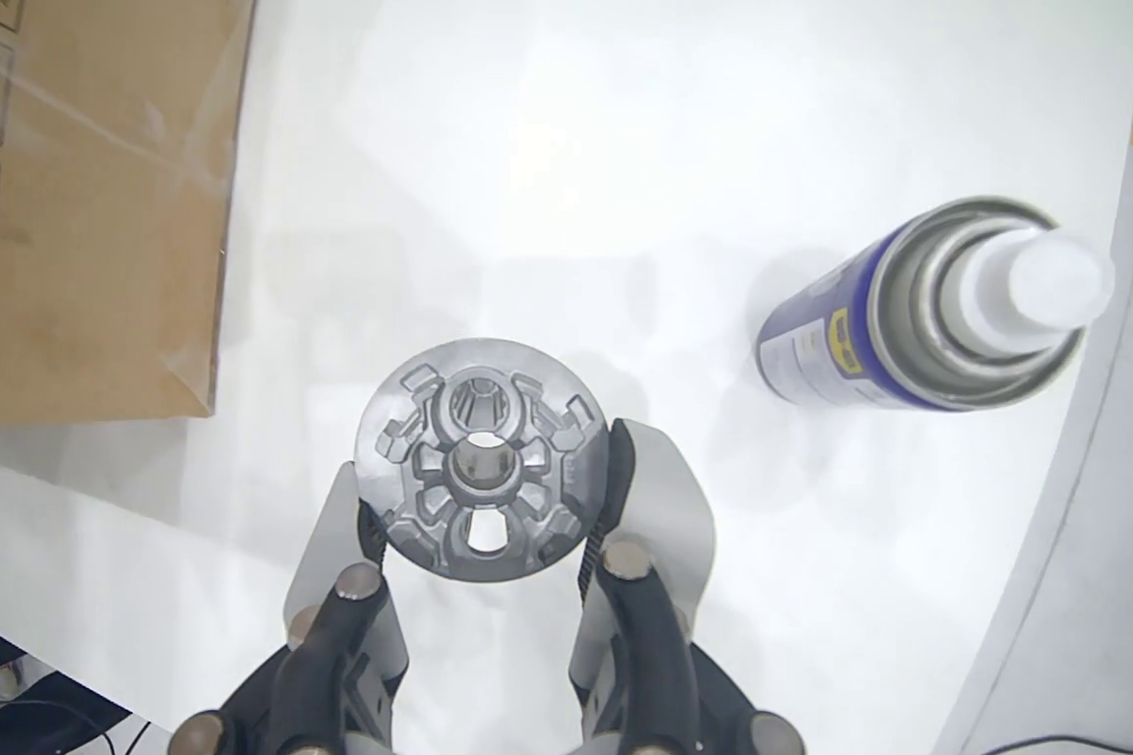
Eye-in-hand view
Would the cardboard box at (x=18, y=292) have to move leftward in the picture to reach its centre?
no
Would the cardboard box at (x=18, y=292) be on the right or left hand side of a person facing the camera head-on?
right
